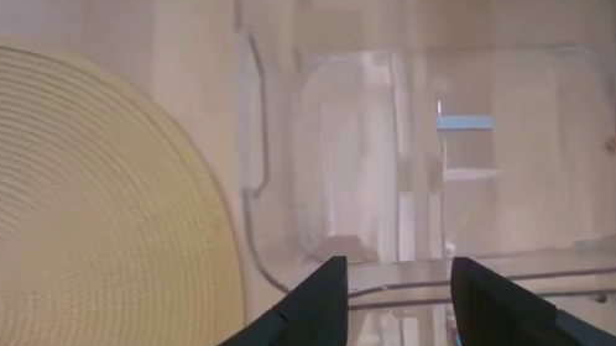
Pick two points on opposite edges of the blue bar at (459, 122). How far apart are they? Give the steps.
Physical size ≈ 4.0 cm
Endpoints: (437, 122), (492, 122)
Size in the image = 492 − 437 = 55 px
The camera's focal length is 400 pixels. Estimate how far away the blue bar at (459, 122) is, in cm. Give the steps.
Distance = focal length × physical size ÷ size in the image = 400 × 4.0 ÷ 55 = 29.1 cm
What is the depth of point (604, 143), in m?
0.284
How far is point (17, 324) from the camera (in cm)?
24.6
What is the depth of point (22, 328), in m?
0.246
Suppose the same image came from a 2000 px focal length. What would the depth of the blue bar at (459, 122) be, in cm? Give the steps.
Distance = focal length × physical size ÷ size in the image = 2000 × 4.0 ÷ 55 = 145.5 cm
